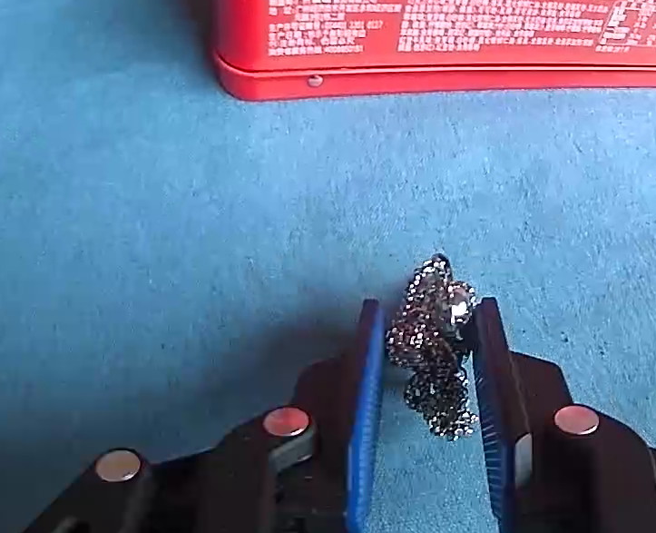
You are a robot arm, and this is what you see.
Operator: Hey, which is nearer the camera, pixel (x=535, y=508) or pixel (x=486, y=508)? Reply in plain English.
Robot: pixel (x=535, y=508)
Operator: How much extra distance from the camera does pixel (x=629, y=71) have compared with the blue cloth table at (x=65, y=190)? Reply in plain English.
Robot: 37mm, approximately.
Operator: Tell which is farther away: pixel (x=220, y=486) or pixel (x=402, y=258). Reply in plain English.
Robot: Pixel (x=402, y=258), I'd say.
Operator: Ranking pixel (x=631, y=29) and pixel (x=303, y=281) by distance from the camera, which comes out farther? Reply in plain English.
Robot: Pixel (x=631, y=29) sits farther back.
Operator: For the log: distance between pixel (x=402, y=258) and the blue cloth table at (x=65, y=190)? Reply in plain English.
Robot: Approximately 107mm.
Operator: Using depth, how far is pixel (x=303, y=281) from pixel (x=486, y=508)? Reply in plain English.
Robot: It comes to 75mm.
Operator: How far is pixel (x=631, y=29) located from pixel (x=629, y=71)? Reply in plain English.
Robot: They're about 25mm apart.
